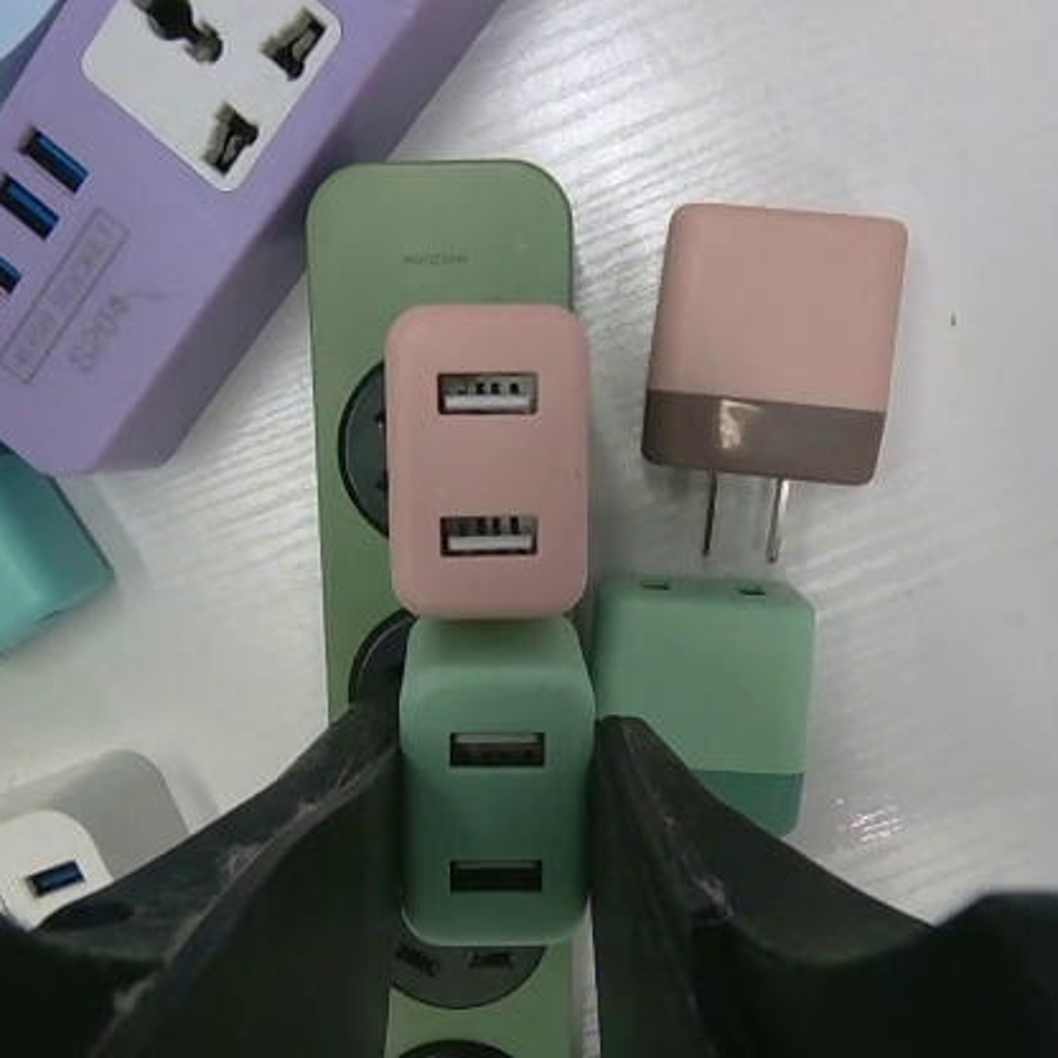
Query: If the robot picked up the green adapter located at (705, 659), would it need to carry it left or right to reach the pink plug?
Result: Left.
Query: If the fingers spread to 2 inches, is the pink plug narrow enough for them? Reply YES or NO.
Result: YES.
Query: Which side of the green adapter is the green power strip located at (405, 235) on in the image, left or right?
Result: Left.
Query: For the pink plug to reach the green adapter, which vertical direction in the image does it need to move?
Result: Down.
